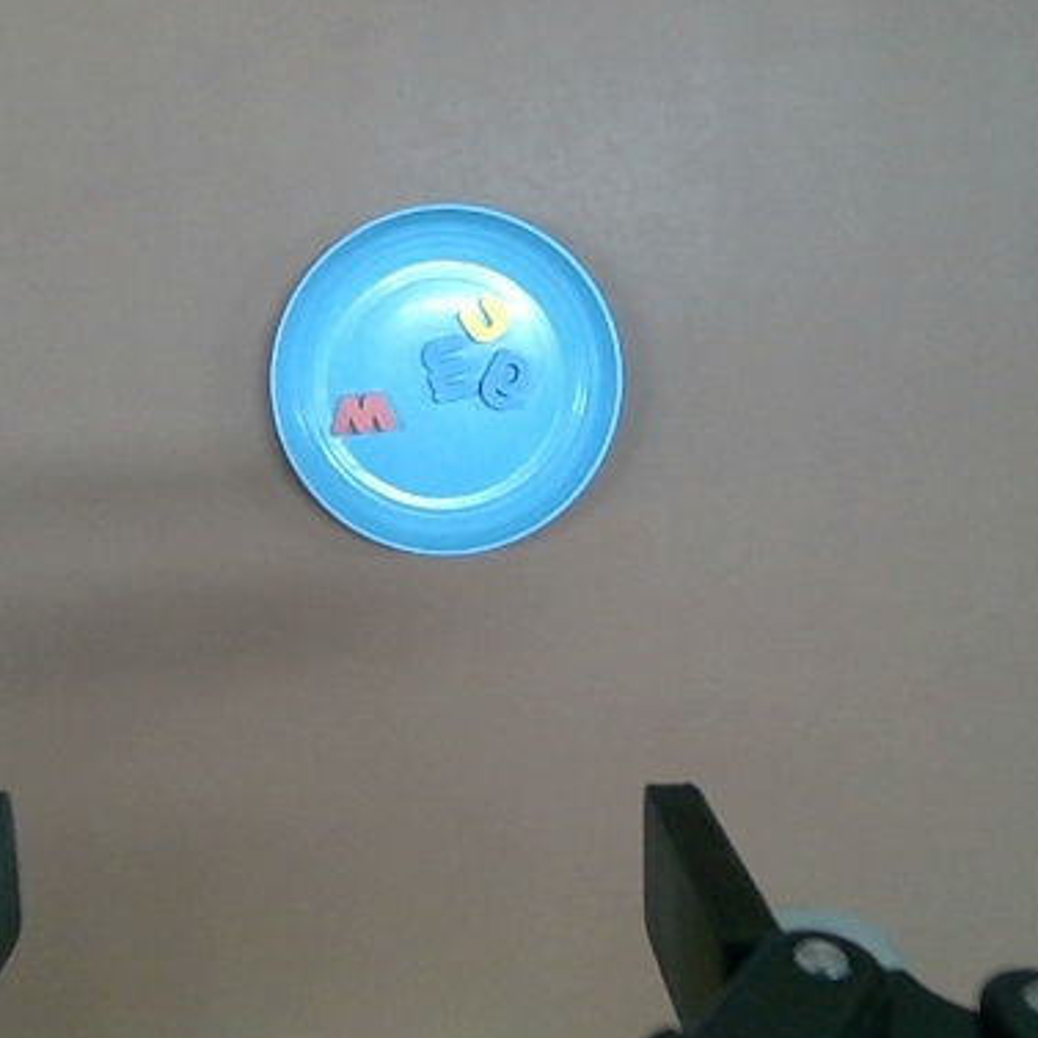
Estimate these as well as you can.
Prompt: I'd like to know the width of the bright blue round plate. No need to be exact.
Response: 20 cm

Prompt: How far does the bright blue round plate lie from the point of view of this shot? No need to be exact.
Response: 61 cm

